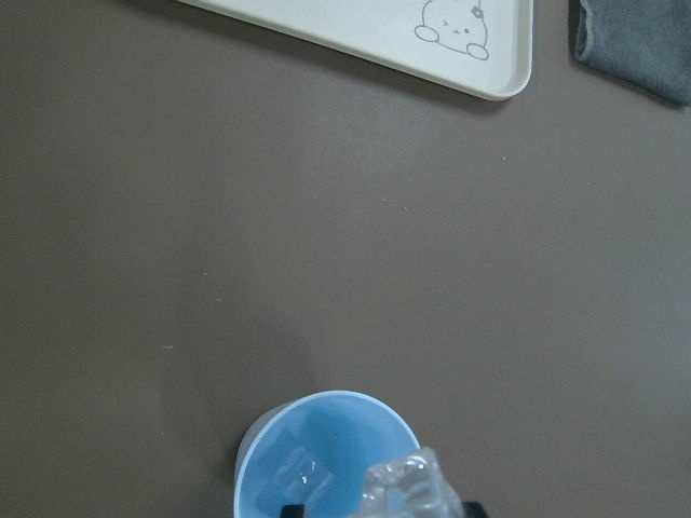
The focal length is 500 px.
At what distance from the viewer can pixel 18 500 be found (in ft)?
0.738

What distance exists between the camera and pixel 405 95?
338mm

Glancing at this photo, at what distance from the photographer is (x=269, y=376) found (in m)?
0.272

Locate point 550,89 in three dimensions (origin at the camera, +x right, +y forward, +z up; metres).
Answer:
(0.155, 0.381, 0.132)

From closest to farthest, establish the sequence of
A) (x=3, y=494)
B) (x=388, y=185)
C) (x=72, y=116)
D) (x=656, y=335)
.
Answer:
1. (x=3, y=494)
2. (x=72, y=116)
3. (x=388, y=185)
4. (x=656, y=335)

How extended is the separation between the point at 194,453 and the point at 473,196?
0.757ft

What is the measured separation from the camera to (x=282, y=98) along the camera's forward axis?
12.14 inches

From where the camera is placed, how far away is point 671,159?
409 millimetres

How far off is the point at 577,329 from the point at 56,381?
1.031 ft

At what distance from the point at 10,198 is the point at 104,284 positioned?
6.2 centimetres

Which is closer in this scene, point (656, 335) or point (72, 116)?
point (72, 116)

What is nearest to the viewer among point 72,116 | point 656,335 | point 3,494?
point 3,494

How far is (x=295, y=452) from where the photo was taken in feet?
0.862

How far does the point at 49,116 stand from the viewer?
0.864ft

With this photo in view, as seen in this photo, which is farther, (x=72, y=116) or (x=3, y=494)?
(x=72, y=116)

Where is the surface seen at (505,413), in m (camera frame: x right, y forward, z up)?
(0.099, 0.313, -0.095)

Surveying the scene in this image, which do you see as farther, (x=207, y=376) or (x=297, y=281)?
(x=297, y=281)

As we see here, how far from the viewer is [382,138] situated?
325 mm

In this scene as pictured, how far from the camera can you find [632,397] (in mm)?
347

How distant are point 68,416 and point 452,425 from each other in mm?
207

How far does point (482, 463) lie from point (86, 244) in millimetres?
254

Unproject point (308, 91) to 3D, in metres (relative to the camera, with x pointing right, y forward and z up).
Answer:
(-0.024, 0.315, 0.107)

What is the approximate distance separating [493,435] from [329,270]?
0.143 m
